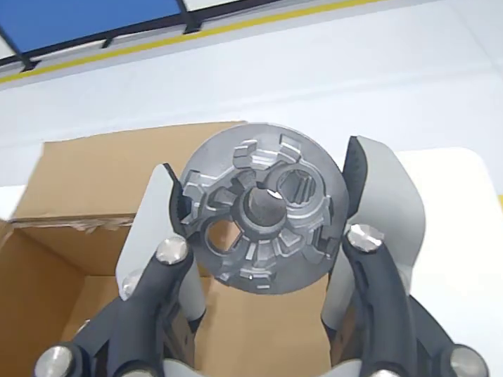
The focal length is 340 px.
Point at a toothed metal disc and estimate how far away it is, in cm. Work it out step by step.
Pixel: (257, 235)
Endpoints: (236, 289), (283, 127)
Size in pixels = sqrt((283 - 236)^2 + (289 - 127)^2) = 169 px
True size: about 5.6 cm
Distance = focal length * true size / size in pixels = 340 * 5.6 / 169 = 11.3 cm
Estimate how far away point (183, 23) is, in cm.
249.2
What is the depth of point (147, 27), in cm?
252.4
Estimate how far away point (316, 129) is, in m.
1.501
